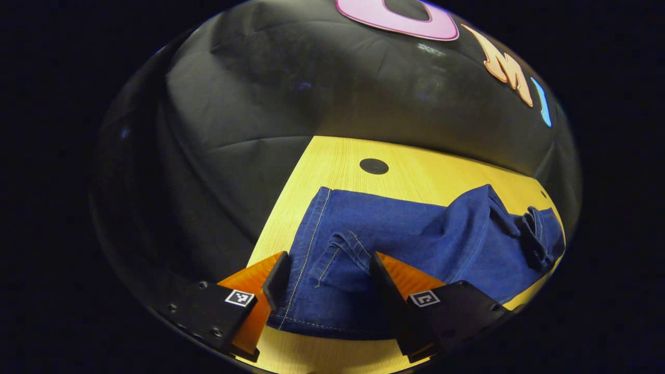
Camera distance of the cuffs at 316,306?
108 millimetres from the camera.
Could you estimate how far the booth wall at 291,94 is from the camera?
About 302 millimetres.
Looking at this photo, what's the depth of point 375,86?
I'd estimate 271 millimetres.
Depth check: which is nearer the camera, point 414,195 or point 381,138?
Point 414,195 is closest.
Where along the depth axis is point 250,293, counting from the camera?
It's 74 millimetres away.
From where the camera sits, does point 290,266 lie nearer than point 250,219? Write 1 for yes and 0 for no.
1
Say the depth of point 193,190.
379 millimetres.
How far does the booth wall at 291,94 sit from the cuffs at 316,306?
They're about 411 millimetres apart.
